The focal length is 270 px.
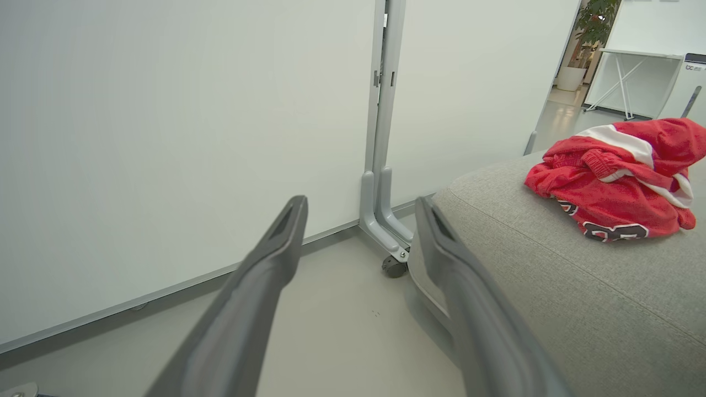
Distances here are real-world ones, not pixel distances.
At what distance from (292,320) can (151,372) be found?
0.271 m

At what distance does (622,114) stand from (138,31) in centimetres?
422.1

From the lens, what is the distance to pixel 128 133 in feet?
1.366

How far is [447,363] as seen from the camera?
534 mm

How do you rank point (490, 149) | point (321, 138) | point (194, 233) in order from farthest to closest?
1. point (490, 149)
2. point (321, 138)
3. point (194, 233)

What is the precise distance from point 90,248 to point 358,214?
59.5cm

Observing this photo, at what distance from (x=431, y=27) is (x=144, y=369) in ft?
3.155

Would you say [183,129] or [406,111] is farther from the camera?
[406,111]

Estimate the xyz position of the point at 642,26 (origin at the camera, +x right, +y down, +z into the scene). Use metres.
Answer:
(2.974, -1.700, 2.579)

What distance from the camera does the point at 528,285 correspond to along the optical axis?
36.5 cm

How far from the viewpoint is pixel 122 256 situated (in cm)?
48.5

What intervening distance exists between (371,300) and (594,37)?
5107 mm

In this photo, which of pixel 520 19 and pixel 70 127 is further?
pixel 520 19

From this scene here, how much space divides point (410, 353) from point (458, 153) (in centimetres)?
67.8

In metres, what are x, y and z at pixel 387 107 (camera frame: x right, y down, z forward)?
(0.088, -0.216, 0.701)

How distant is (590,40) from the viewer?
144.59 inches

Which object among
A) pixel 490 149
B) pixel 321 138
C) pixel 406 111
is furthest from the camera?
pixel 490 149

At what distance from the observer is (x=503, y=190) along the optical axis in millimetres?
460

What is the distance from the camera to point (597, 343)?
0.302 meters

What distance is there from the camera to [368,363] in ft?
1.725

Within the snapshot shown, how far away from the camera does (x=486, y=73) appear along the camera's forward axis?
34.14 inches

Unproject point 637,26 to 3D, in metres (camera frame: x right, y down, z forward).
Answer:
(2.950, -1.719, 2.605)
